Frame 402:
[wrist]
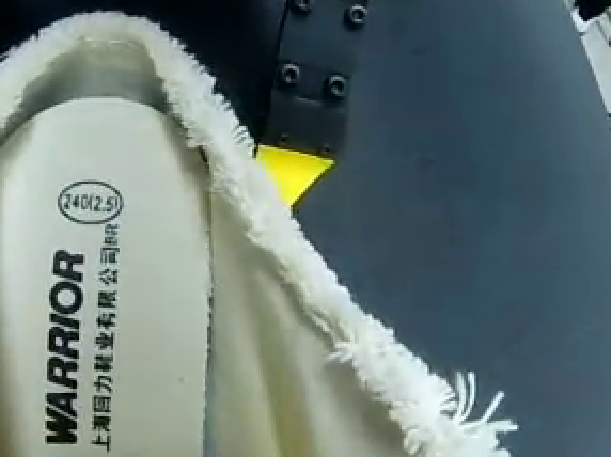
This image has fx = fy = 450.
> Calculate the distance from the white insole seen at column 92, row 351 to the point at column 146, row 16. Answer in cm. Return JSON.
{"estimate_cm": 12.6}
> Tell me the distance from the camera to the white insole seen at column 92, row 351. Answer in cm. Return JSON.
{"estimate_cm": 9.8}
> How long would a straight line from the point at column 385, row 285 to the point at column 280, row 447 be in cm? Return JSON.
{"estimate_cm": 7.5}
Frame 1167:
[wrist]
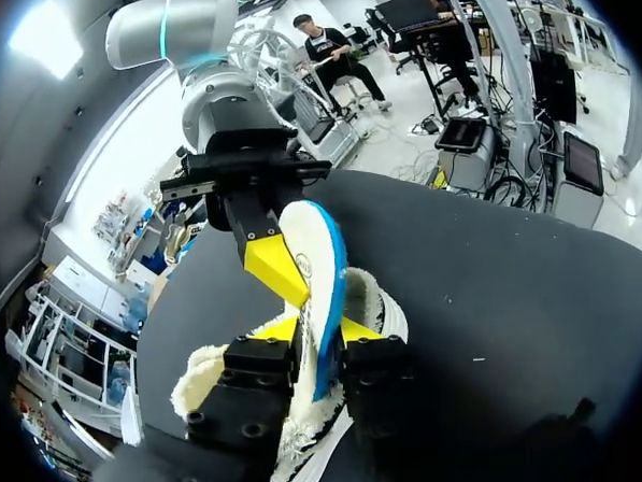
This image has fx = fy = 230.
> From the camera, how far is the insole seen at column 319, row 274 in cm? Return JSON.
{"estimate_cm": 10.5}
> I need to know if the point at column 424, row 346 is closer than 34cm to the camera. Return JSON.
{"estimate": true}
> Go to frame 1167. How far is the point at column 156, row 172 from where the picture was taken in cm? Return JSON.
{"estimate_cm": 323.3}
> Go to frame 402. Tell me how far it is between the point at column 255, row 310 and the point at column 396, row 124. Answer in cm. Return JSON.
{"estimate_cm": 10.5}
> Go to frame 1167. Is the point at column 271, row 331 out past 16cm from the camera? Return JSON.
{"estimate": false}
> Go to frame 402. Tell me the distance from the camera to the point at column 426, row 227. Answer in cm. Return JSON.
{"estimate_cm": 16.5}
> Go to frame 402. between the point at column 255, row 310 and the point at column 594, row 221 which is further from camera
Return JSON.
{"estimate": "point at column 594, row 221"}
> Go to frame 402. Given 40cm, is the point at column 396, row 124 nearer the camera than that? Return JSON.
{"estimate": true}
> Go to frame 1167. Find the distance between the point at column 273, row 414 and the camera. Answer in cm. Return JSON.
{"estimate_cm": 5.3}
